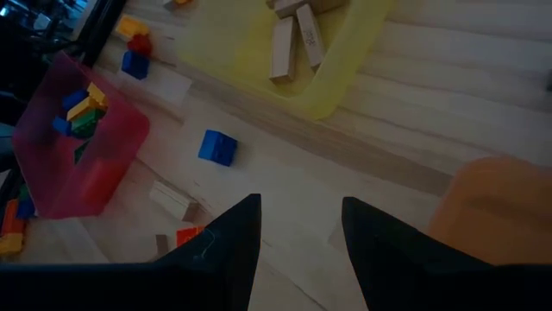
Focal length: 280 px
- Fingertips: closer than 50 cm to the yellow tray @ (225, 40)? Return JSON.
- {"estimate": true}
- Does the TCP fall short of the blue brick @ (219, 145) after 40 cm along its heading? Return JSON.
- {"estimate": false}
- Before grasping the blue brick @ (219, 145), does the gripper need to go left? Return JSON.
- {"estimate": true}
